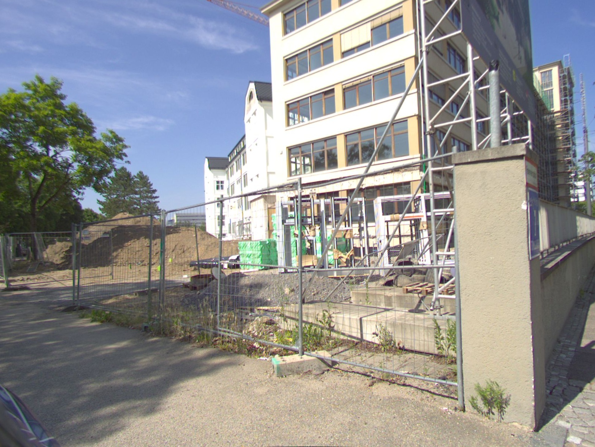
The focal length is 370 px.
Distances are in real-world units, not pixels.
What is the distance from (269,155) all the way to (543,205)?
42.9 m

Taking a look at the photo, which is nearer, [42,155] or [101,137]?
[42,155]

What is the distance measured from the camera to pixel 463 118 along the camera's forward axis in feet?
13.7

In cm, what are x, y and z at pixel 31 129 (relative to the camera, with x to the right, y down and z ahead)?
(-1551, -532, 2225)

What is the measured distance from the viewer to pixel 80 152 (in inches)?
874

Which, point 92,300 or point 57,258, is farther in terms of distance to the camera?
point 57,258

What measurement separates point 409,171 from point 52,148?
24826 millimetres

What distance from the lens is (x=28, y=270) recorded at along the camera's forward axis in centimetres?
2139

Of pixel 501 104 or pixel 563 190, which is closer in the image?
pixel 501 104

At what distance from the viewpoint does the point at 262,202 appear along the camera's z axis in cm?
4439

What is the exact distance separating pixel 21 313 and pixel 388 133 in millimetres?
9353

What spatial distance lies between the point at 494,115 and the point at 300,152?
94.0 ft

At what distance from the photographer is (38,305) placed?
34.3 feet

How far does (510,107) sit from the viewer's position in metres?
2.85

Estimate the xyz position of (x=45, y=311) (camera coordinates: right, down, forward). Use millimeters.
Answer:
(-6108, 2067, 9252)

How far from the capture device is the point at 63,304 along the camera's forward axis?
10350 millimetres

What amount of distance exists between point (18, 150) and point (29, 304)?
1940 cm

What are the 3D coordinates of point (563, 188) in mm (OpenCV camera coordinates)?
(45201, -5808, 61377)

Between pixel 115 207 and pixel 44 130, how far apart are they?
64044 millimetres

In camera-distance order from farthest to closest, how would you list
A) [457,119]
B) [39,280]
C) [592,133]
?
[592,133], [39,280], [457,119]

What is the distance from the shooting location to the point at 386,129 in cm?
487

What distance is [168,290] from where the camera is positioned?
1159 centimetres

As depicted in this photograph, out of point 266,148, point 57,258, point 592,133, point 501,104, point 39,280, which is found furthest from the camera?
point 266,148
